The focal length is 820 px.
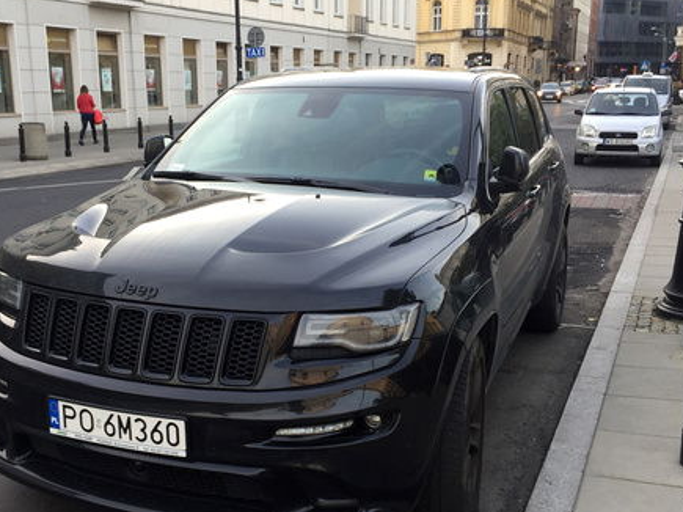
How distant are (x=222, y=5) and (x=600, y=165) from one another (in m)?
20.0

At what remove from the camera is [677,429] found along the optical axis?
413 cm

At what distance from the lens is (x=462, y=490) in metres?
2.97

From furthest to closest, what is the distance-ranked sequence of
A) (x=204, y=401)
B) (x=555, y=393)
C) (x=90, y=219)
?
(x=555, y=393) > (x=90, y=219) > (x=204, y=401)

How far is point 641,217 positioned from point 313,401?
943 cm

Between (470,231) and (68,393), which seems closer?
(68,393)

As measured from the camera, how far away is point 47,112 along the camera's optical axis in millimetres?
24647

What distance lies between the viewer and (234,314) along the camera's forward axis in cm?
252

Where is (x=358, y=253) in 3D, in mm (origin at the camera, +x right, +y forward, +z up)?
(58, 2815, 8)

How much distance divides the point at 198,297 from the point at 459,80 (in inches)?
89.5

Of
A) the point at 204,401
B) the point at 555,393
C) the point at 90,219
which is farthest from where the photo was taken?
the point at 555,393

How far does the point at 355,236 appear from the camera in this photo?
2975mm

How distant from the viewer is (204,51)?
3255cm

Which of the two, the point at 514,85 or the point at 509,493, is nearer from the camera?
the point at 509,493

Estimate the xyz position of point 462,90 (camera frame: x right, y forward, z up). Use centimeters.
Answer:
(61, 419, 83)

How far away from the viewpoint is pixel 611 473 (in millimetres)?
3628

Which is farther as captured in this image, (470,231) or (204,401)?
(470,231)

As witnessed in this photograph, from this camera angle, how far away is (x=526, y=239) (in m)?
4.36

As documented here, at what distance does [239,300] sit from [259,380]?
255 millimetres

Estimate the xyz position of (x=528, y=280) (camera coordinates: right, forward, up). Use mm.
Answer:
(987, 4422, -129)

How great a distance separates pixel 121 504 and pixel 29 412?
18.1 inches

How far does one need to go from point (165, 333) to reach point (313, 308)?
478mm

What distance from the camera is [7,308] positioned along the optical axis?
2934 mm
